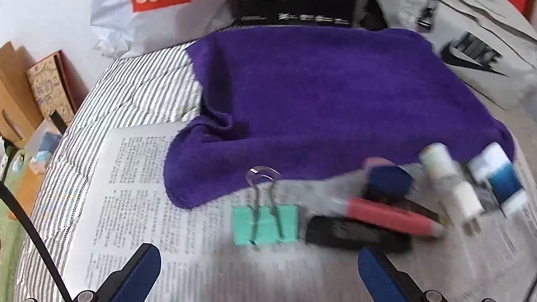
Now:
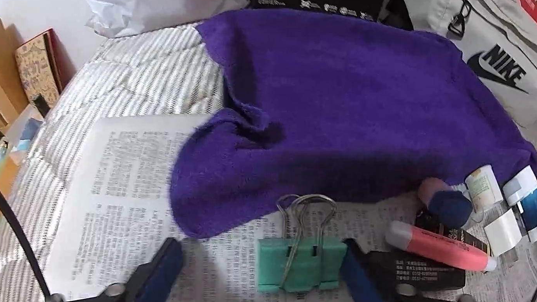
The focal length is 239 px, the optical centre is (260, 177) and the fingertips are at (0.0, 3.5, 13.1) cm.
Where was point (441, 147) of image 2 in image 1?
[397, 131]
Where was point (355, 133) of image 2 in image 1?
[313, 124]
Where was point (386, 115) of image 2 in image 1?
[347, 107]
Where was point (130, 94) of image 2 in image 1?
[136, 108]
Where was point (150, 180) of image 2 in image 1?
[152, 170]
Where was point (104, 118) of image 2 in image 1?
[116, 128]
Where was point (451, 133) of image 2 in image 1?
[410, 118]
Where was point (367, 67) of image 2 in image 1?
[331, 69]
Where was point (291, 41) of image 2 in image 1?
[265, 53]
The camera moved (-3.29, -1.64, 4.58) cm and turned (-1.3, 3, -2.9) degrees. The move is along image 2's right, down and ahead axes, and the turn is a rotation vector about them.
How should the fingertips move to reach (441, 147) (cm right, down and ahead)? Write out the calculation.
Same point in image 1: (397, 131)
Lens distortion: too large to triangulate
Depth ≈ 16.1 cm
Right of the camera ≈ 15.5 cm
Down from the camera ≈ -2.6 cm
Offset = (right, down, depth) - fingertips = (15.5, -2.6, 16.1) - (0.0, 3.5, 13.1) = (15.5, -6.1, 3.0) cm
If I closed now, would that point be between the fingertips? no
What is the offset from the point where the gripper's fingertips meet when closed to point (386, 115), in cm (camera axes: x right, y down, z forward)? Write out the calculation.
Same point in image 1: (347, 107)
Lens distortion: too large to triangulate
Depth ≈ 17.4 cm
Right of the camera ≈ 10.5 cm
Down from the camera ≈ -5.2 cm
Offset = (right, down, depth) - fingertips = (10.5, -5.2, 17.4) - (0.0, 3.5, 13.1) = (10.5, -8.7, 4.3) cm
If I closed now, would that point be between the fingertips? no
